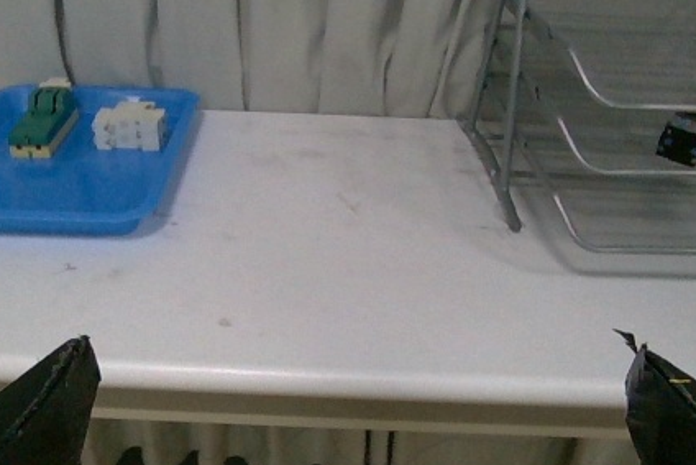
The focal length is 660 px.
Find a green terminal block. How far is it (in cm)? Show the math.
Location: (51, 115)
Edges: (27, 112), (67, 135)
Apparent size = sqrt((67 - 27)^2 + (135 - 112)^2) = 46 px
Actual size ≈ 5.6 cm
Distance = focal length * actual size / apparent size = 660 * 5.6 / 46 = 80.3 cm
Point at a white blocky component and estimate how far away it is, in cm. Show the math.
Location: (132, 124)
Edges: (92, 125), (164, 125)
Apparent size = 164 - 92 = 72 px
Actual size ≈ 8.1 cm
Distance = focal length * actual size / apparent size = 660 * 8.1 / 72 = 74.2 cm
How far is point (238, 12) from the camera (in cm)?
77.4
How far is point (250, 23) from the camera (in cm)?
77.8
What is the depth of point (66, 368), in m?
0.09
